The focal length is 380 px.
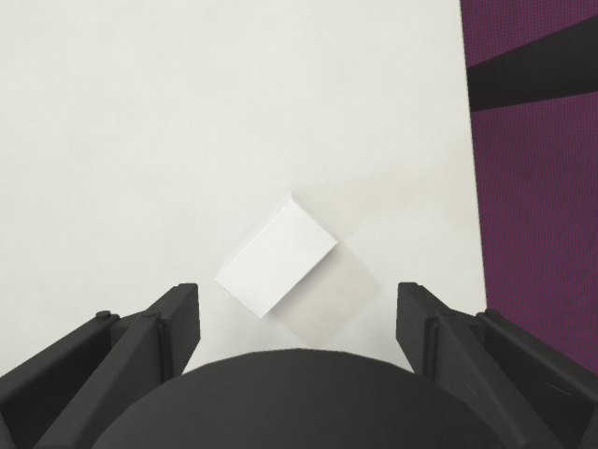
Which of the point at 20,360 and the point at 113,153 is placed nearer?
the point at 113,153

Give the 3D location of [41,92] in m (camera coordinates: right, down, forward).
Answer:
(-0.188, -0.097, 0.274)

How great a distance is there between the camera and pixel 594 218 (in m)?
1.124

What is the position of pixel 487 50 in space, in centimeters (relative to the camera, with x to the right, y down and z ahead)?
(50.8, -46.7, 101.2)

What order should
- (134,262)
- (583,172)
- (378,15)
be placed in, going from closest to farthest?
(378,15)
(134,262)
(583,172)

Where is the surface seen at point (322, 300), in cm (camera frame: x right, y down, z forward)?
(2.0, 6.4, 31.7)

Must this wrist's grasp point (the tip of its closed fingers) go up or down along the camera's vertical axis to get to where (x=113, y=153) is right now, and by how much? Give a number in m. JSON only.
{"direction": "up", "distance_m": 0.091}

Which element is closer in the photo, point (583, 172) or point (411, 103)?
point (411, 103)

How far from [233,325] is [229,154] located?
0.142m

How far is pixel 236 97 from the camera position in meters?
0.280

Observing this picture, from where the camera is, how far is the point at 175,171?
29.0cm

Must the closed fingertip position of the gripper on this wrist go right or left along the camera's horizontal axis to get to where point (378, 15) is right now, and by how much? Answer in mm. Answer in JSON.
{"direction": "right", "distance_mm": 58}

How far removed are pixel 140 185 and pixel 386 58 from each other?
0.210m

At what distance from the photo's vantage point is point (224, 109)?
282 mm

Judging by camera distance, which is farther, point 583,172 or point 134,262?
point 583,172

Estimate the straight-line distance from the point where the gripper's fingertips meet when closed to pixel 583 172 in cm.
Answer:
126.1

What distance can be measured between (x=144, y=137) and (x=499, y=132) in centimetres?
105.1

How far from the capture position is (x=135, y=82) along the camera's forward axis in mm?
275

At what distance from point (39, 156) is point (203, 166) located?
12.2 centimetres

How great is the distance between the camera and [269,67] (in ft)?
0.907

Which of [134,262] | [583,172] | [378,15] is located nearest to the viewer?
[378,15]

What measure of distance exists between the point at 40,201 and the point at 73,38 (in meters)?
0.123

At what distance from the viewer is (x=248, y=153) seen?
289 millimetres

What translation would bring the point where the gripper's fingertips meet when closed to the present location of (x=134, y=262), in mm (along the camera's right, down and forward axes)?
(-133, -7, 142)

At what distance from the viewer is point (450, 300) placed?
32.2 centimetres

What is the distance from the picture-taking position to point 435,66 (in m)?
0.281

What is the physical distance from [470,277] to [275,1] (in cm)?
26.5
